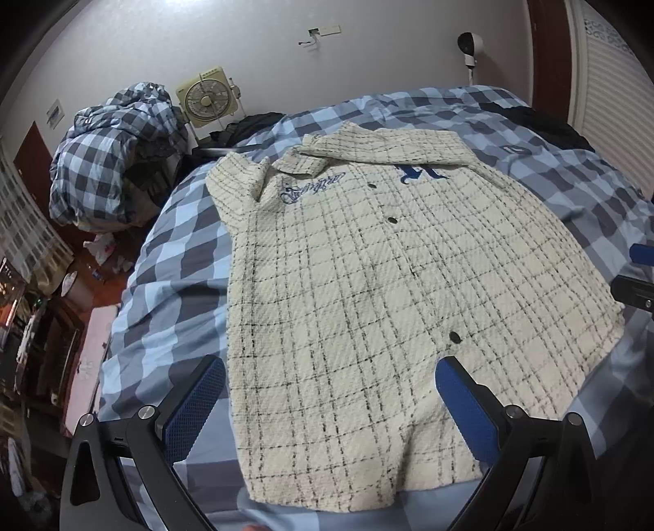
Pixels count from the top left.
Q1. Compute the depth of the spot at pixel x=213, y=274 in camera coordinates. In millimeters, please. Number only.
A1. 395

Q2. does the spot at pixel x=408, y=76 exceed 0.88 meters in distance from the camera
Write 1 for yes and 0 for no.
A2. 1

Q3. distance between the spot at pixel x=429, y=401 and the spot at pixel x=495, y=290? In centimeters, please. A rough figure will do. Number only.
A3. 16

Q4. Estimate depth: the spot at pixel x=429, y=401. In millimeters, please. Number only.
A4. 210

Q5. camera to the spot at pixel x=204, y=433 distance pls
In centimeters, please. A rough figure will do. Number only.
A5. 24

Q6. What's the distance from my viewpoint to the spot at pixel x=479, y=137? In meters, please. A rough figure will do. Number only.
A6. 0.52

